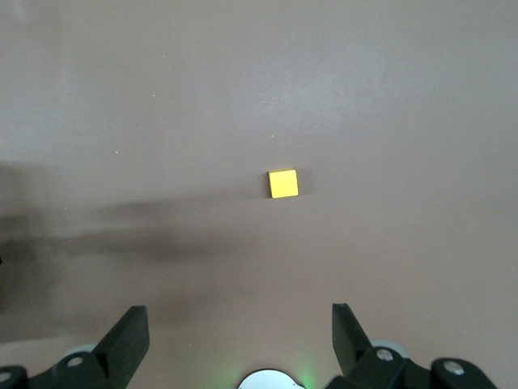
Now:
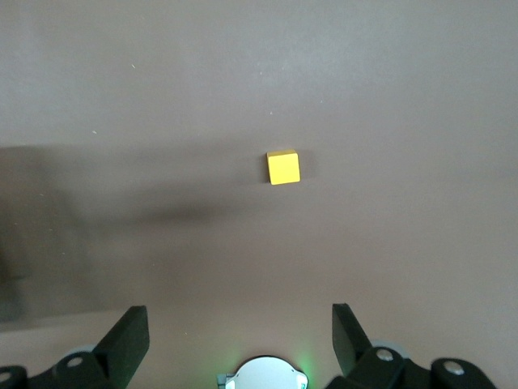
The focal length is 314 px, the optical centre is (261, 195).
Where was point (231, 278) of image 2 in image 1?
[235, 289]
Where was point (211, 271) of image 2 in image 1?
[216, 282]
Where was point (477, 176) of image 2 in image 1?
[458, 192]
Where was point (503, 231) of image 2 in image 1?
[487, 244]
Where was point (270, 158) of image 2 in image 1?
[271, 175]
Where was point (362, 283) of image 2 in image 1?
[358, 294]
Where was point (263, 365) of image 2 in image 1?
[264, 379]
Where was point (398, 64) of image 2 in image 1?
[381, 94]
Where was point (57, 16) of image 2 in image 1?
[93, 55]
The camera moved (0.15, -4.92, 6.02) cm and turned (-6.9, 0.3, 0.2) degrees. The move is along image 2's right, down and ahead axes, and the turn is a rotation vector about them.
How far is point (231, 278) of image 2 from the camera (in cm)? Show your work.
Match in image 1: (235, 289)
Lens distortion: small
Corrected for the turn = (235, 289) rotated by (6.9, -0.3, -0.2) degrees = (234, 249)
Disparity in y = 249 − 278 = -29 px
Pixels from centre = 249 − 195 = 54 px
Depth = (focal length × move down − pixels from centre × move ahead) / disparity = (314 × (-4.92) − 54 × 6.02) / (-29) = (-1544.88 − 325.08) / (-29) = -1869.96 / (-29) = 64.5 cm
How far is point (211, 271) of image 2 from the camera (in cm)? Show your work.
Match in image 1: (216, 282)
Lens distortion: small
Corrected for the turn = (216, 282) rotated by (6.9, -0.3, -0.2) degrees = (216, 243)
Disparity in y = 243 − 271 = -28 px
Pixels from centre = 243 − 195 = 48 px
Depth = (focal length × move down − pixels from centre × move ahead) / disparity = (314 × (-4.92) − 48 × 6.02) / (-28) = (-1544.88 − 288.96) / (-28) = -1833.84 / (-28) = 65.5 cm
